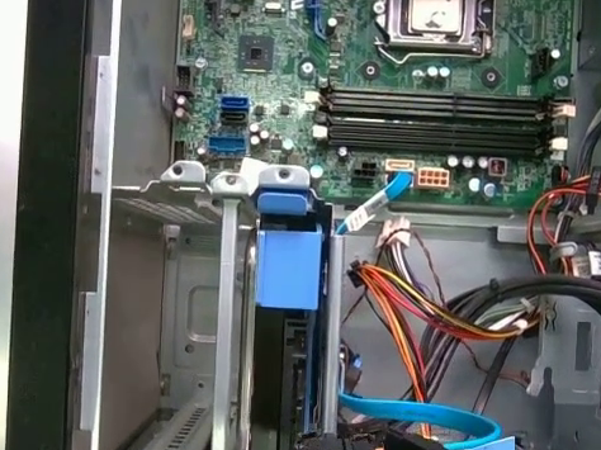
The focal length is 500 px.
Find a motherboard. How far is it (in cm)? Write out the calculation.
Pixel: (359, 70)
Edges: (176, 72), (570, 83)
Span in the image = √((570 − 176)² + (83 − 72)²) = 394 px
True span ≈ 24.9 cm
Depth = focal length × true span / span in the image = 500 × 24.9 / 394 = 31.6 cm
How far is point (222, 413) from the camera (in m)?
0.177
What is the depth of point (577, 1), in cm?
32.3
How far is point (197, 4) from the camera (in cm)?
32.0
